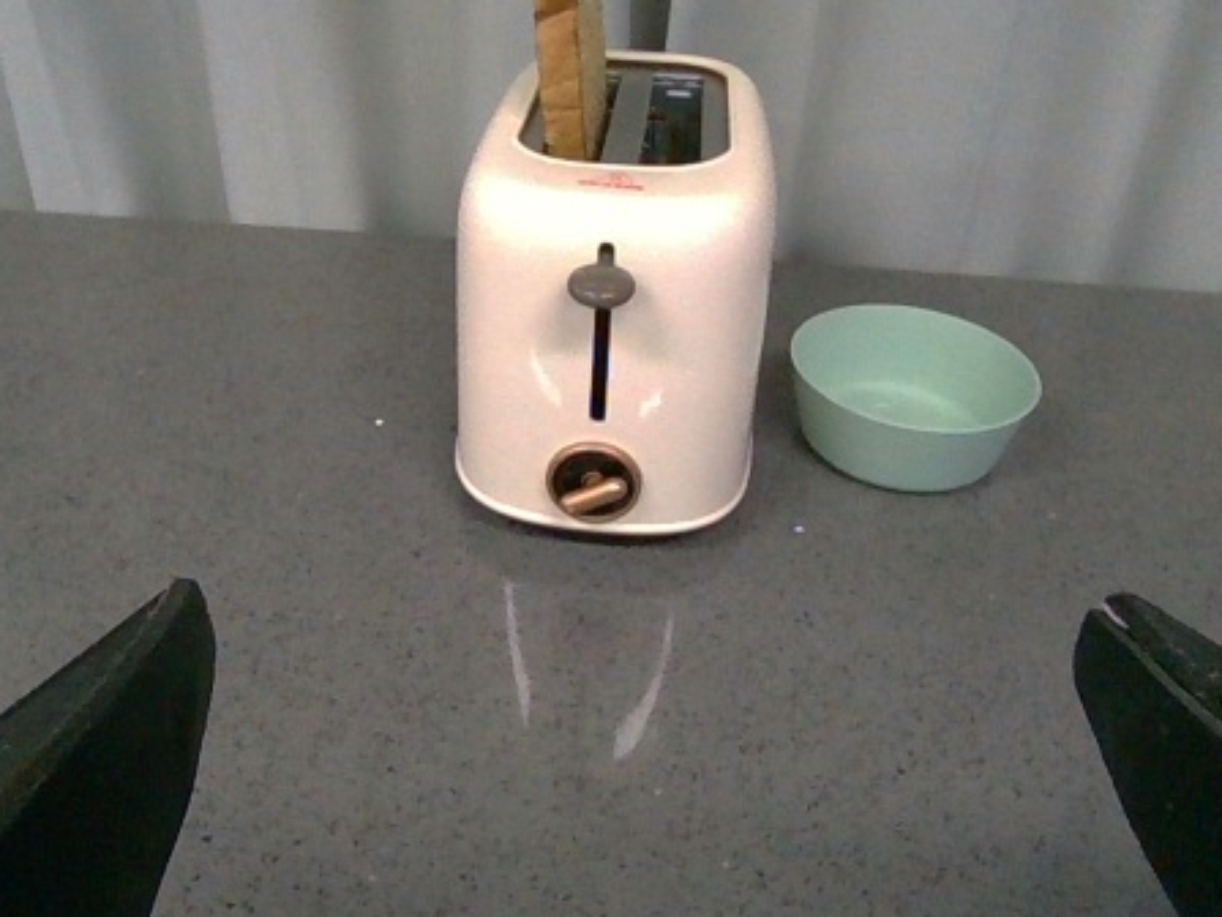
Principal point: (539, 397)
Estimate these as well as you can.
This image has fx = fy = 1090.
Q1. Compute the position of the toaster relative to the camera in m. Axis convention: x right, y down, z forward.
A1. (0.025, -0.044, 0.385)

